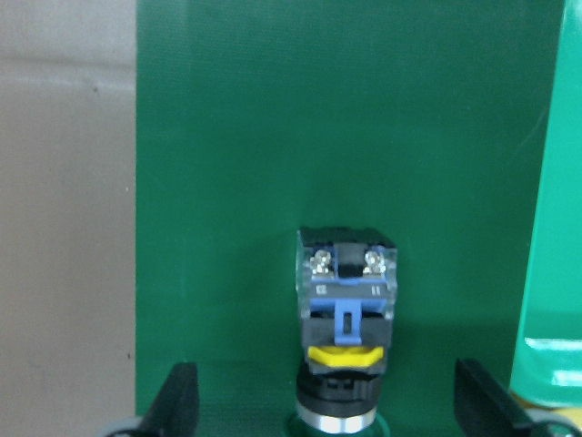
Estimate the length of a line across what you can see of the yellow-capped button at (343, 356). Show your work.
True size: about 2.5 cm
Edges: (309, 356), (382, 356)
Size in the image = 382 - 309 = 73 px
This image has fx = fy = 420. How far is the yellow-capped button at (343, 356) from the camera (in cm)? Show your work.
Depth = focal length * true size / size in the image = 420 * 2.5 / 73 = 14.4 cm
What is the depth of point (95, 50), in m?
0.21
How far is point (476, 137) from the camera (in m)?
0.15
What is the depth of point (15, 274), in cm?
23.0
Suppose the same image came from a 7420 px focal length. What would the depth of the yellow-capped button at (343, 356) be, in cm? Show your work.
Depth = focal length * true size / size in the image = 7420 * 2.5 / 73 = 254.1 cm
